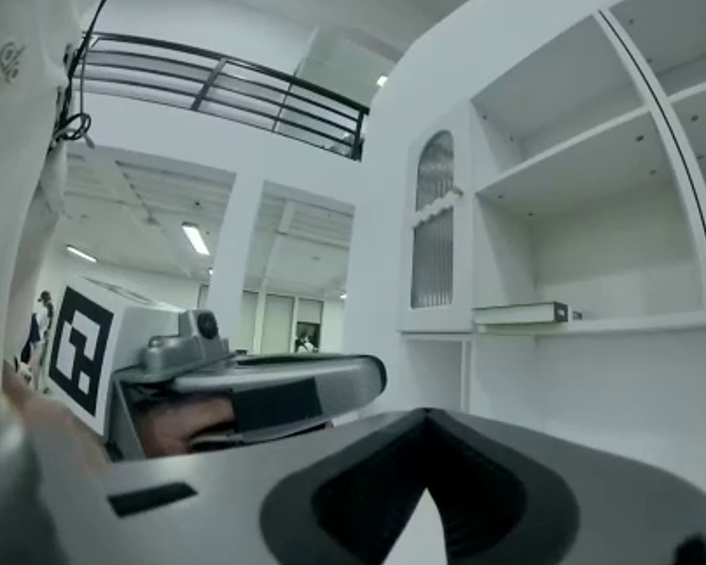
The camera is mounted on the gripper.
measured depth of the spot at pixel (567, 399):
46 cm
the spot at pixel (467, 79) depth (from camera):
107 cm
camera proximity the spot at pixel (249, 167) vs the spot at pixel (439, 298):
the spot at pixel (439, 298)
